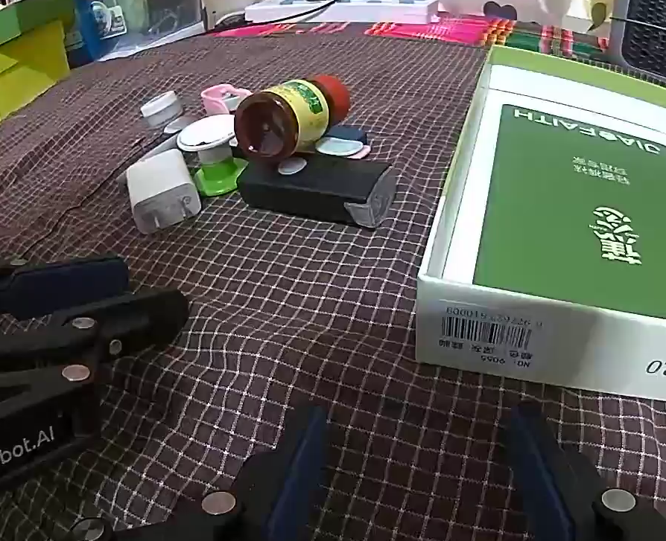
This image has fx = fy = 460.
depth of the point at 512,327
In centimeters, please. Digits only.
11.2

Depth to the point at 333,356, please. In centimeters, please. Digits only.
14.0

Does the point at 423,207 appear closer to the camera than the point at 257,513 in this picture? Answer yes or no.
no

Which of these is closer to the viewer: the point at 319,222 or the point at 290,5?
point at 319,222

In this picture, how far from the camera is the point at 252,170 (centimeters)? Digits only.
20.1

